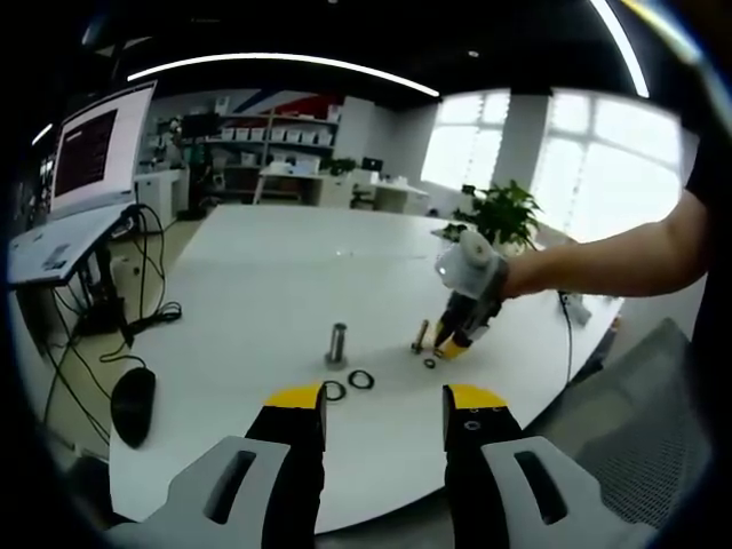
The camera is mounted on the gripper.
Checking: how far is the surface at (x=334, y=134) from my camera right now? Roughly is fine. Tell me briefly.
Somewhere near 477 centimeters.

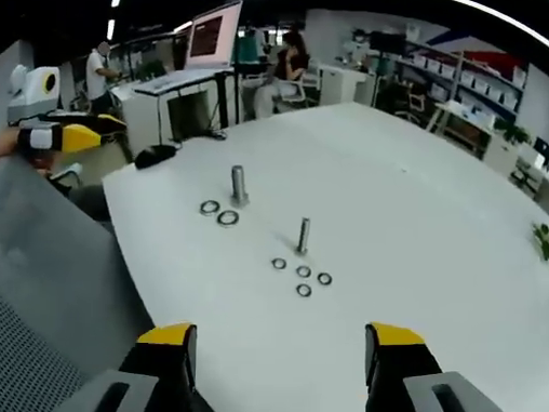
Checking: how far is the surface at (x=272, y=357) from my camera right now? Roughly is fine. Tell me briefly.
Somewhere near 20 centimeters.

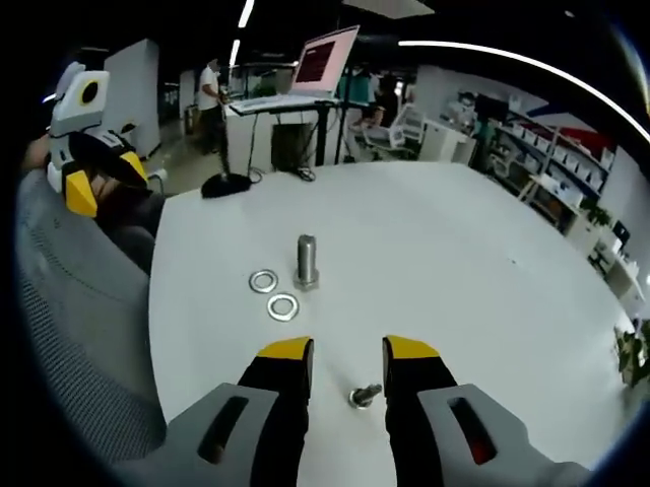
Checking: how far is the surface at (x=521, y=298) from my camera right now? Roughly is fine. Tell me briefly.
Somewhere near 27 centimeters.

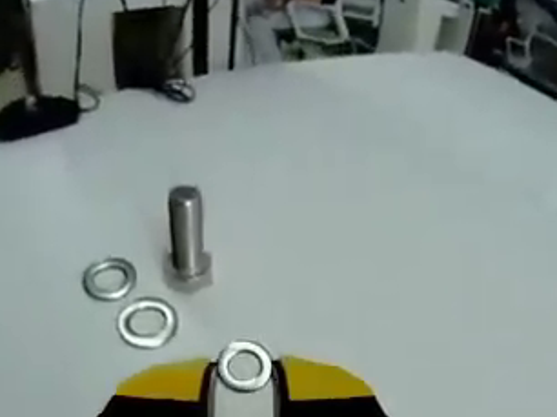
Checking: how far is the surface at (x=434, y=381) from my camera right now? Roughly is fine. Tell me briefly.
Somewhere near 20 centimeters.

